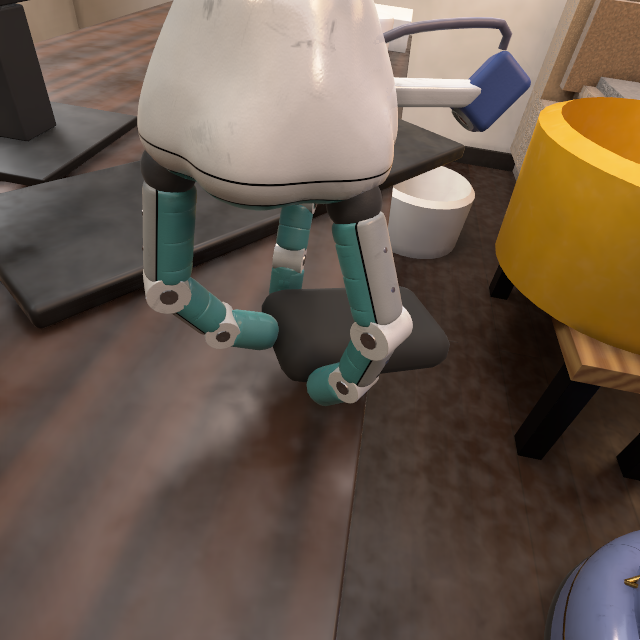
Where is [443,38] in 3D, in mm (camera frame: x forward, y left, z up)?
(2164, -590, 1344)

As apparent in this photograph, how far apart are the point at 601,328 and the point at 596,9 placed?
1506mm

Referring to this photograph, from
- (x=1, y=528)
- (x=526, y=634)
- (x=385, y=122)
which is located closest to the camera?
(x=385, y=122)

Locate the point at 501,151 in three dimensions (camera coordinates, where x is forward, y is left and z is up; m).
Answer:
(2.451, -0.982, 0.912)

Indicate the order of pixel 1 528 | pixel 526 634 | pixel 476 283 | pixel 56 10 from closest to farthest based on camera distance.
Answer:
pixel 1 528
pixel 526 634
pixel 476 283
pixel 56 10

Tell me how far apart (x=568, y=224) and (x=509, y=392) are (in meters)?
0.56

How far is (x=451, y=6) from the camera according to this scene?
2.08 meters

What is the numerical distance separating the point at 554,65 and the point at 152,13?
5.479 feet

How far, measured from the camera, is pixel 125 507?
0.688 ft

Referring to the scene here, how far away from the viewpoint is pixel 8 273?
29.5cm

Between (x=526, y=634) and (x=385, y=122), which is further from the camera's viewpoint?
(x=526, y=634)

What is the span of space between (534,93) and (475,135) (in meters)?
0.37

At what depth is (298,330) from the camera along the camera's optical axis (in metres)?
0.22

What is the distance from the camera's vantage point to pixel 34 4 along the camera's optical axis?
2.10 metres

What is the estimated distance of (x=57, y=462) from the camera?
222 mm

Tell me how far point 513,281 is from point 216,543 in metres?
1.03

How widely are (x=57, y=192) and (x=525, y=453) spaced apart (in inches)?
44.69

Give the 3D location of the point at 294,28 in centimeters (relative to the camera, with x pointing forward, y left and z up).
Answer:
(11.6, 0.7, 7.5)

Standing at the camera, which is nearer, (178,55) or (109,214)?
(178,55)

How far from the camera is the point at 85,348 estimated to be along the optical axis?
278mm

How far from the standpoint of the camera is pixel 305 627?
18.2 centimetres

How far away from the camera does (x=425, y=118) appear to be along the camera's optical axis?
2410 mm

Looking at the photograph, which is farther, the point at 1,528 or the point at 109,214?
the point at 109,214
